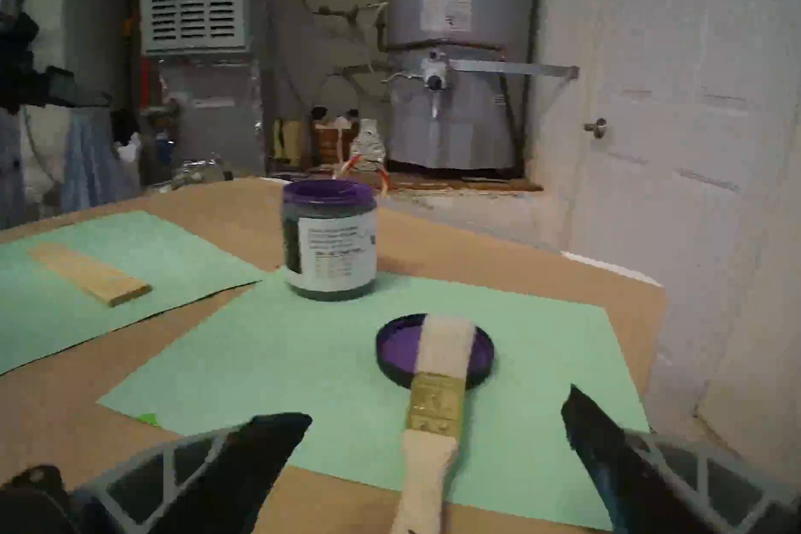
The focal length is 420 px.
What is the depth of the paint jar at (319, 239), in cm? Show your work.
Physical span ~ 6.7 cm
Opposite edges: (283, 239), (375, 239)
Apparent span = 375 - 283 = 92 px
Depth = focal length * physical span / apparent span = 420 * 6.7 / 92 = 30.6 cm
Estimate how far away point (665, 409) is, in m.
1.195
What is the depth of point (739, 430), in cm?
92.3
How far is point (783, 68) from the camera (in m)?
0.753
